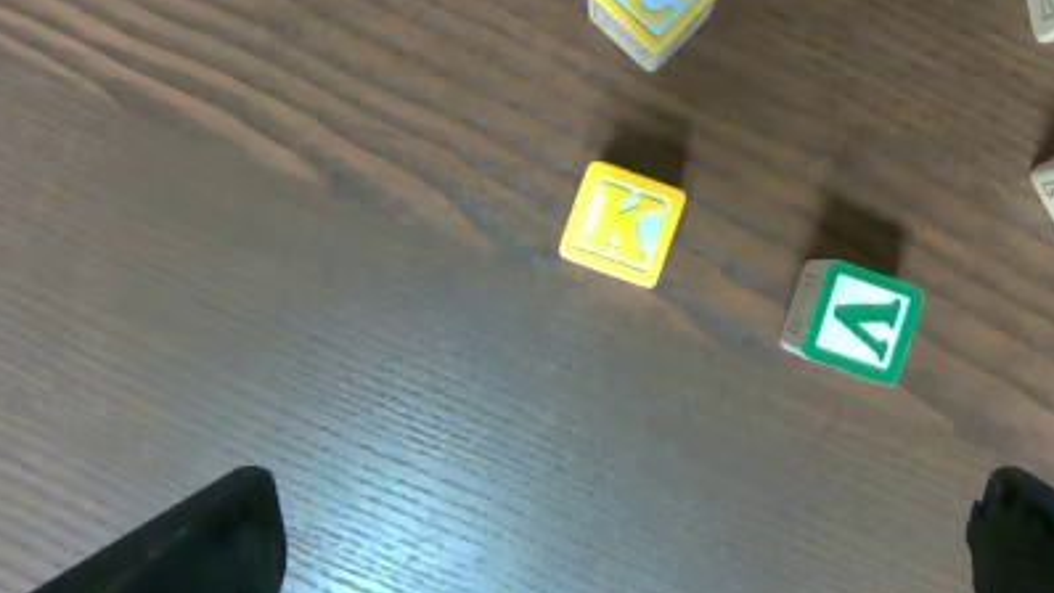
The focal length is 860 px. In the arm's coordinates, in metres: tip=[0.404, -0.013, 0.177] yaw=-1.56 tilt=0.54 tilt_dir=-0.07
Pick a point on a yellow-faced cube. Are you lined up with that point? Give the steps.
Yellow-faced cube: pixel (623, 223)
Where the gripper would land: (592, 364)
Offset right in the image: about 0.008 m
Offset up in the image: about 0.044 m
Image right, in the arm's axes = (cos(yaw), sin(yaw)) = (cos(-1.56), sin(-1.56)) = (0.011, -1.000)
Image up, in the arm's axes = (-sin(yaw), cos(yaw)) = (1.000, 0.011)
Move = offset right * image right + offset up * image up = 0.008 * (0.011, -1.000) + 0.044 * (1.000, 0.011) = (0.044, -0.008) m
New position = tip + move = (0.404, -0.013) + (0.044, -0.008) = (0.448, -0.021) m
Length of the move = sqrt(0.044^2 + (-0.008)^2) = 0.045 m
Lined up (within 0.02 m)? 0.045 >= 0.02, so no
